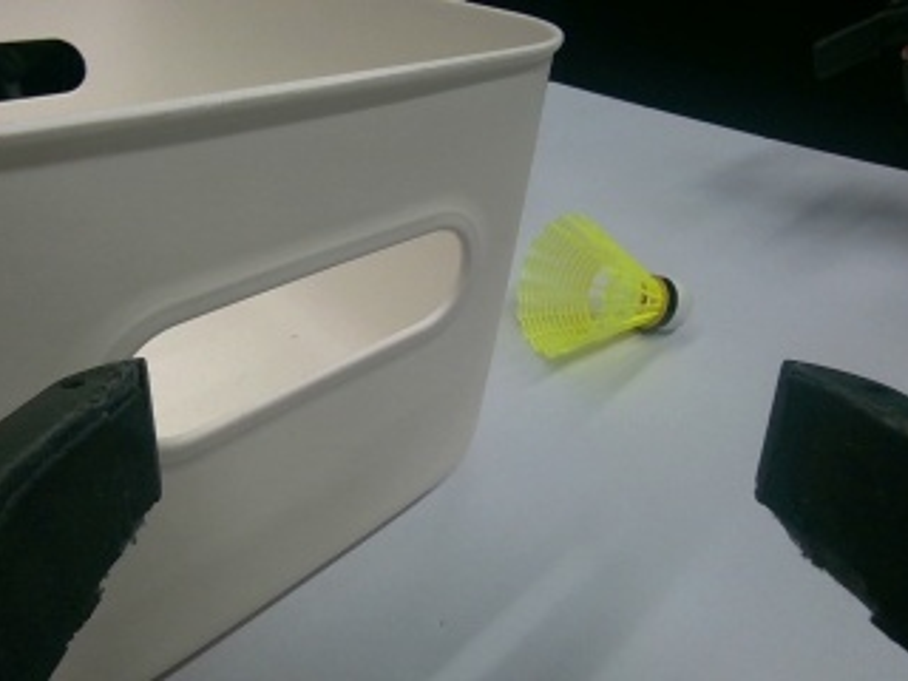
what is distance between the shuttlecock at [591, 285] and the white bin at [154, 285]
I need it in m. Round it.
0.23m
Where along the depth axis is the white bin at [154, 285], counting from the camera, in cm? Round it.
10cm
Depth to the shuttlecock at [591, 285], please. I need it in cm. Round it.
29cm
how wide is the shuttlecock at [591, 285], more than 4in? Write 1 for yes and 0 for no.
0
